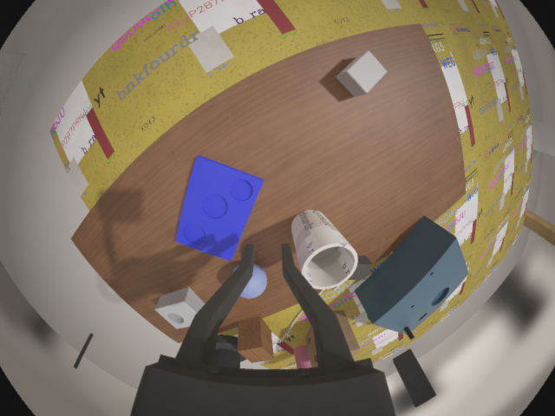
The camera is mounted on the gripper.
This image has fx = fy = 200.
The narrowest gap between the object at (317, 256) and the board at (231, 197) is 4.8 centimetres.
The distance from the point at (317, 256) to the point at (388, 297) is 12.9 centimetres.
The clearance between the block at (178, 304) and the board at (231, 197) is 7.5 centimetres.
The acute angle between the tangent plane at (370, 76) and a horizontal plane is 0°.
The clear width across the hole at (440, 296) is 4.1 centimetres.
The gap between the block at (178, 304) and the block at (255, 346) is 5.3 centimetres.
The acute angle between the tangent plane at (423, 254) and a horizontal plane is 90°.
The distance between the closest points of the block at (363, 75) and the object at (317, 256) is 12.9 centimetres.
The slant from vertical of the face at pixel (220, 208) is 89°.
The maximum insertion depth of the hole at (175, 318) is 1.1 centimetres.
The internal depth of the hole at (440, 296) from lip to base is 0.8 centimetres.
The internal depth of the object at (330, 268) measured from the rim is 7.3 centimetres.
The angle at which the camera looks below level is 67°.
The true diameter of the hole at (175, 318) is 2.5 centimetres.
